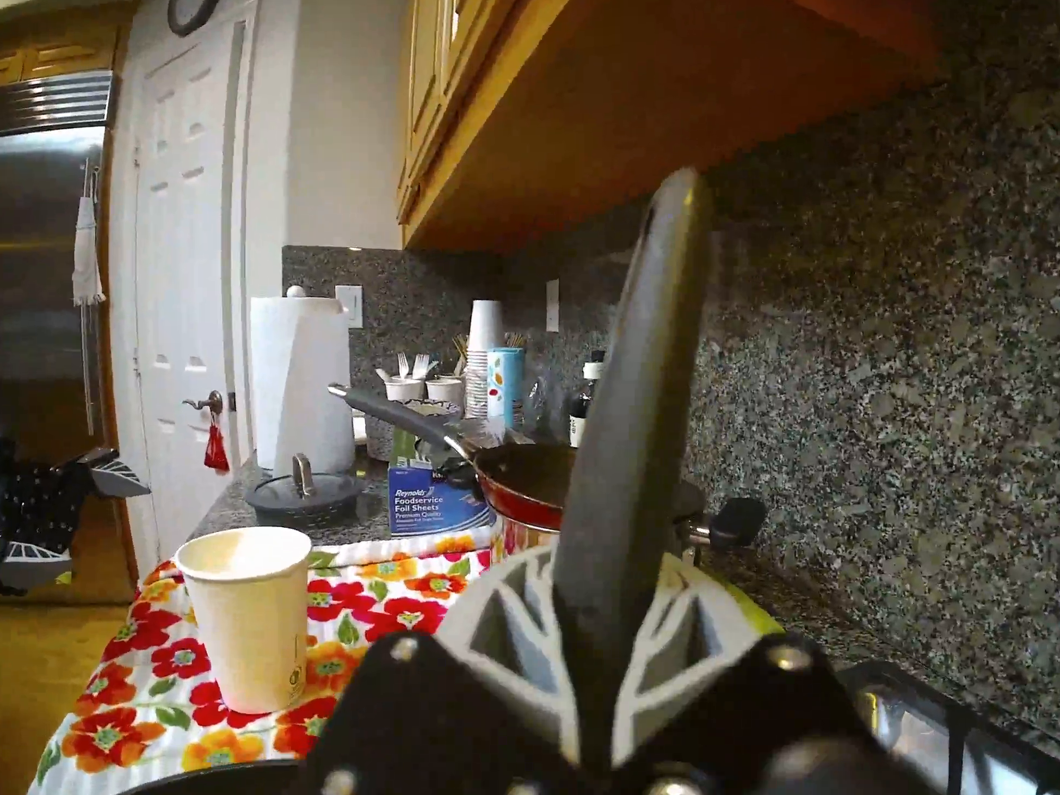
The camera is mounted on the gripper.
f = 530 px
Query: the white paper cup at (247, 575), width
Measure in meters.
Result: It's about 0.070 meters across.
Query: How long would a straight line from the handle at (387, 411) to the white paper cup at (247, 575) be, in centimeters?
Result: roughly 25.2 centimeters
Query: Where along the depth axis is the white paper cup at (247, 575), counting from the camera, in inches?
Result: Maybe 11.5 inches.
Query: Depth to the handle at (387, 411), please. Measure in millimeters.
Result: Close to 527 millimeters.
